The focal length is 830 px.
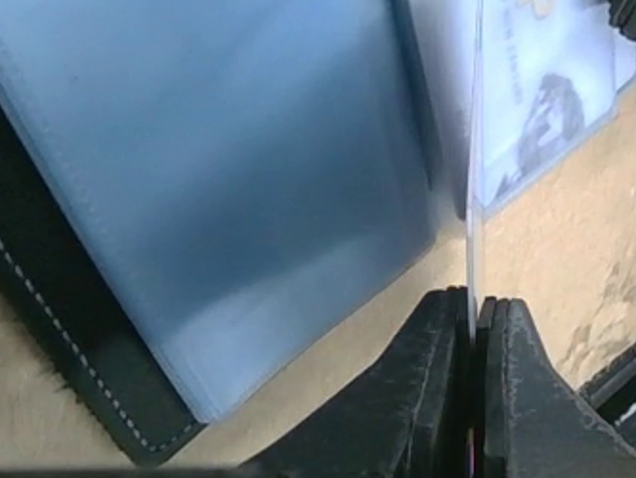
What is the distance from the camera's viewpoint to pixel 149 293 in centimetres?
14.3

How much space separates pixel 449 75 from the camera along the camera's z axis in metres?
0.157

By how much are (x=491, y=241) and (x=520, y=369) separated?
0.122 meters

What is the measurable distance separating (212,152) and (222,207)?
10 millimetres

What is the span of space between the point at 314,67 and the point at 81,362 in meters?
0.061

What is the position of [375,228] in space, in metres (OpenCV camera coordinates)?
(0.012, -0.002, 0.172)

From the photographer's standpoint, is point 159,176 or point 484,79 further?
point 484,79

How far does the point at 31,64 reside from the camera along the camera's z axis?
0.116m

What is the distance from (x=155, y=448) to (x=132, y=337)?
2.6 cm

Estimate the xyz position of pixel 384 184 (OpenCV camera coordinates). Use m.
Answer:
(0.014, -0.011, 0.169)

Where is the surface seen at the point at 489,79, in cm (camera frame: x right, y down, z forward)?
(3.4, -3.2, 16.1)

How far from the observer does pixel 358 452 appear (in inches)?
3.22

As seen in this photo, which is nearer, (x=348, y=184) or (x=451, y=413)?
(x=451, y=413)

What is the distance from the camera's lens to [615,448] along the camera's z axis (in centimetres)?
7.8

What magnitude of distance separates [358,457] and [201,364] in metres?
0.080

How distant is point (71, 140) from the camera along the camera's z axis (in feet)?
0.409

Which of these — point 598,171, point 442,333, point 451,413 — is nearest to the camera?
point 451,413

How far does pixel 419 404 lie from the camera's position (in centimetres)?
9.3

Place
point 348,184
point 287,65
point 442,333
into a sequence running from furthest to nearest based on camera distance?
point 348,184
point 287,65
point 442,333

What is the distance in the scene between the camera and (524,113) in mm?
172

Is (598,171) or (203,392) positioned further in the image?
(598,171)

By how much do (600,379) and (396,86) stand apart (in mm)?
196

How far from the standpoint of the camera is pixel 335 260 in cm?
16.8
